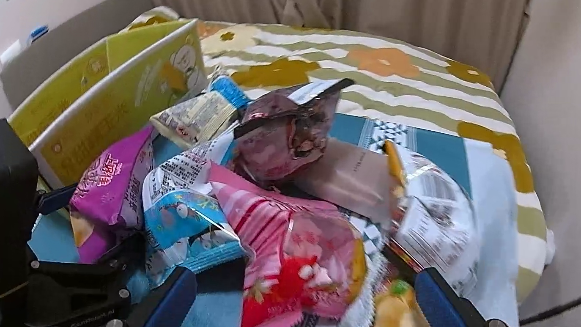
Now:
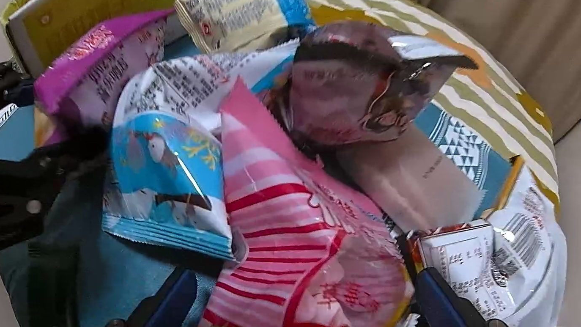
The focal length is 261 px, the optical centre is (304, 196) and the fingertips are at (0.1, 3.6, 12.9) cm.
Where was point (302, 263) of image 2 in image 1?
[279, 235]
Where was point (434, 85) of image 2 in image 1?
[328, 110]
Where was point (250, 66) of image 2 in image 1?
[216, 149]
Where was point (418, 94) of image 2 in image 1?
[320, 122]
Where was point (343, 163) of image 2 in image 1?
[301, 187]
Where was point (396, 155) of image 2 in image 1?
[331, 165]
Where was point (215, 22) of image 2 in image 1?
[187, 125]
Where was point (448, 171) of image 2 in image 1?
[373, 160]
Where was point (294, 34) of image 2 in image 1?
[241, 113]
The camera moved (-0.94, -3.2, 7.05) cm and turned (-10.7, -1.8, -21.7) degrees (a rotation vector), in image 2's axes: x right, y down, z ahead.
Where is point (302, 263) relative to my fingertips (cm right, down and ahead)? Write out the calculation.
In image 1: (279, 235)
Lens distortion: small
Without the rotation = (279, 235) rotated by (10.7, 1.8, 21.7) degrees = (284, 177)
Disparity in y = 177 - 263 = -86 px
Pixels from centre = 177 - 196 = -19 px
Depth = (focal length * move down - pixels from centre * move ahead) / disparity = (261 * (-3.2) - (-19) * 7.05) / (-86) = (-835.2 - (-133.95)) / (-86) = -701.25 / (-86) = 8.2 cm
Right of the camera = (x - centre x) * depth / focal length = (302 - 304) * 8.2 / 261 = -0.1 cm
Down from the camera = (y - centre y) * depth / focal length = (263 - 196) * 8.2 / 261 = 2.1 cm
Offset = (right, down, depth) - fingertips = (-0.1, 2.1, 8.2) - (0.1, 3.6, 12.9) = (-0.2, -1.5, -4.7) cm
Is that point where the fingertips would close? no
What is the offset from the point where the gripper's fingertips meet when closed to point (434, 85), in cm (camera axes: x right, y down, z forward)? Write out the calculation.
In image 1: (328, 110)
Lens distortion: too large to triangulate
Depth by eye ≈ 11.0 cm
Right of the camera ≈ 6.5 cm
Down from the camera ≈ -5.6 cm
Offset = (right, down, depth) - fingertips = (6.5, -5.6, 11.0) - (0.1, 3.6, 12.9) = (6.4, -9.2, -1.9) cm
Is that point where the fingertips would close? no
